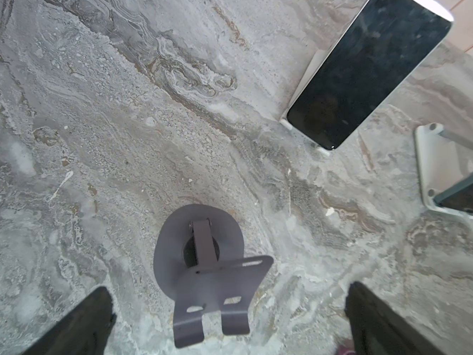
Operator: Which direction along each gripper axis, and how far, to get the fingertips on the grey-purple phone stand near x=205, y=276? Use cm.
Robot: Go 1.2 cm to the left, 2.9 cm down and 3.4 cm forward.
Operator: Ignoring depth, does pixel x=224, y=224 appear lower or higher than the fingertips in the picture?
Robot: In the picture, pixel x=224, y=224 appears higher than the fingertips.
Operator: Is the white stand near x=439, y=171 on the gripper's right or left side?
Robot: My answer: right.
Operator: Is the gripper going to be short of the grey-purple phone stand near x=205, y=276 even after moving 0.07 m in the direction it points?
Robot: No.
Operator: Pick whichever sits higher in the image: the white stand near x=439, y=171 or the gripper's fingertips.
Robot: In the image, the white stand near x=439, y=171 appears higher than the gripper's fingertips.
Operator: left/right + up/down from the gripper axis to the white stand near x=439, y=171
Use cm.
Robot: Aligning the claw with the white stand near x=439, y=171 in the gripper's frame takes 28.4 cm to the right and 6.5 cm down.
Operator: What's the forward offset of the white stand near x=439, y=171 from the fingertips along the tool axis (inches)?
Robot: The white stand near x=439, y=171 is 8.4 in ahead.
